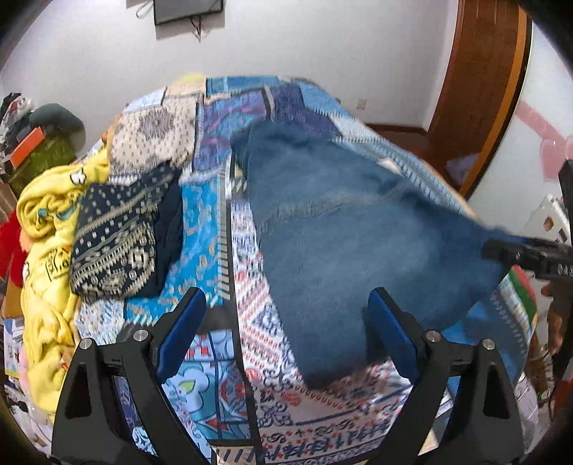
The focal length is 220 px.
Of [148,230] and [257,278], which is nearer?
[257,278]

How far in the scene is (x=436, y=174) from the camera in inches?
15.90

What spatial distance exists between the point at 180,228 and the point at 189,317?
23.1 centimetres

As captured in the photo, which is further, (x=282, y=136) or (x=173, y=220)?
(x=173, y=220)

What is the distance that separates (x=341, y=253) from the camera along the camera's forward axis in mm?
166

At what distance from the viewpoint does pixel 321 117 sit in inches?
22.23

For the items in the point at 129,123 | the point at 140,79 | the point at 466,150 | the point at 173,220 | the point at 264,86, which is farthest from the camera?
the point at 466,150

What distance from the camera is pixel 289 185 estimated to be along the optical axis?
218 millimetres

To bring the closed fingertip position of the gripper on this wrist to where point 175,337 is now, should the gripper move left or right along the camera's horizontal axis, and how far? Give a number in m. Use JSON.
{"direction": "left", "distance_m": 0.044}

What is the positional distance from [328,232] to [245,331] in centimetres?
11.7

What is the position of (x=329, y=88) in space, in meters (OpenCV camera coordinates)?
(0.310, -1.035, 1.336)

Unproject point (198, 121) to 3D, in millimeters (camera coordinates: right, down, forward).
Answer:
(-229, -283, 487)

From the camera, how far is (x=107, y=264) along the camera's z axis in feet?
0.771

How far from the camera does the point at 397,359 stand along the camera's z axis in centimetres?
7.0

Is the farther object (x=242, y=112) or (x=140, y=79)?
(x=140, y=79)

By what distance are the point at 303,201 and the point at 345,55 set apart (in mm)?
1567

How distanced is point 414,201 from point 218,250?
0.221 meters

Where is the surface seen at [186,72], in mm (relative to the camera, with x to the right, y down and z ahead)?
(-605, -956, 971)

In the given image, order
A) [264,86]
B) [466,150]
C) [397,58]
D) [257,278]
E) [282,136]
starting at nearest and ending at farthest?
[257,278], [282,136], [264,86], [397,58], [466,150]

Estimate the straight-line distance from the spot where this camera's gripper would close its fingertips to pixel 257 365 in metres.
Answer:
0.091

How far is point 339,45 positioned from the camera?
42.05 inches

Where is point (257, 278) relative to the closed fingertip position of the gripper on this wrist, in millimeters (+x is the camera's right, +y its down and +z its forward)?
(-30, 15, 92)

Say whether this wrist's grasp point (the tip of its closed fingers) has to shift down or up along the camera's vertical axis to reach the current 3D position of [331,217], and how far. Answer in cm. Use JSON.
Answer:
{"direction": "up", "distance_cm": 4.7}

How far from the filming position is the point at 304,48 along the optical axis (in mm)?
1056

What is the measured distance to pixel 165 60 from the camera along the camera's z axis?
0.852 m

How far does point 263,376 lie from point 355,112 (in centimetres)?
186.0

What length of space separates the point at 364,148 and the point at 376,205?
0.339m
